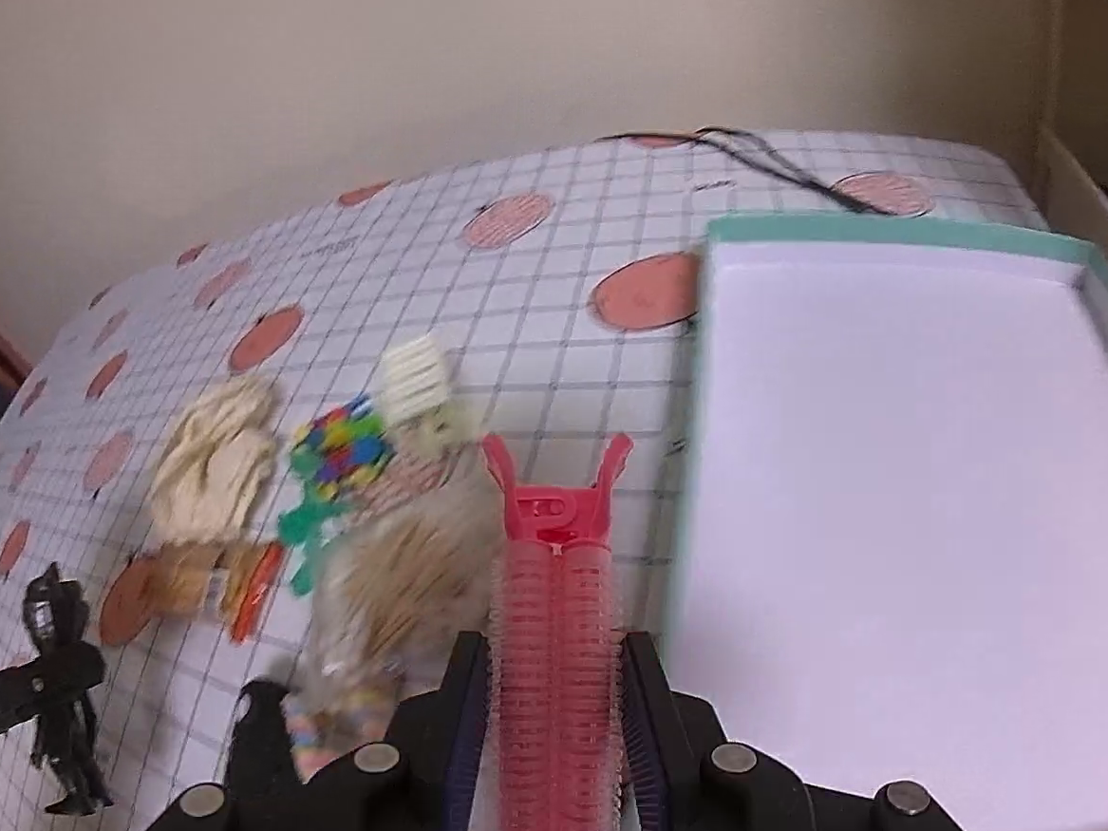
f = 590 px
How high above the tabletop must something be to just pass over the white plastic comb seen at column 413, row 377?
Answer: About 46 mm
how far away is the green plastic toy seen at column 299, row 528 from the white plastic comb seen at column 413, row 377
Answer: About 93 mm
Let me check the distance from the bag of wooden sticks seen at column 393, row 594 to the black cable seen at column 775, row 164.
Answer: About 367 mm
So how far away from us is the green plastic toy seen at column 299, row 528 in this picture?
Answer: About 265 mm
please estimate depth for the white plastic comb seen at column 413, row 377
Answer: About 245 mm
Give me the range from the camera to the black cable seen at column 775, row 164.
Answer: About 338 mm
